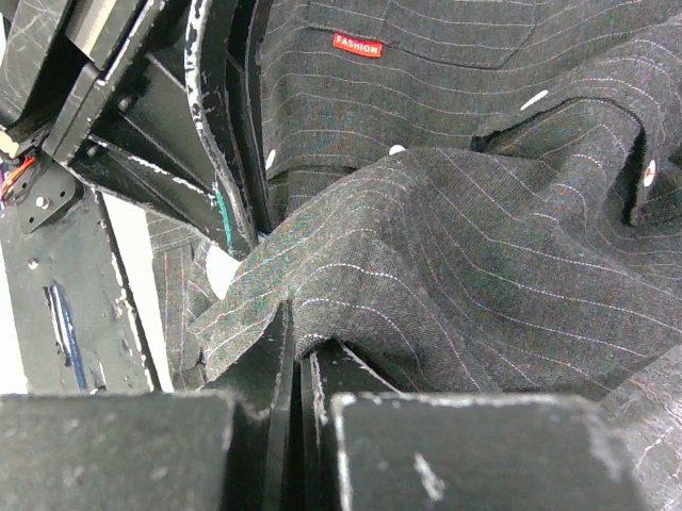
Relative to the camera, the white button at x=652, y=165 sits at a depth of 177 mm.
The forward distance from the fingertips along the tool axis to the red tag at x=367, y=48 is 141 mm.
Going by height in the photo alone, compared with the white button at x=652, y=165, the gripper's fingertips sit lower.
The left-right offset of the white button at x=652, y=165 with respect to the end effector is 137 mm to the right.
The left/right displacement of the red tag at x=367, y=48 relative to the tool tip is 33 mm to the right.
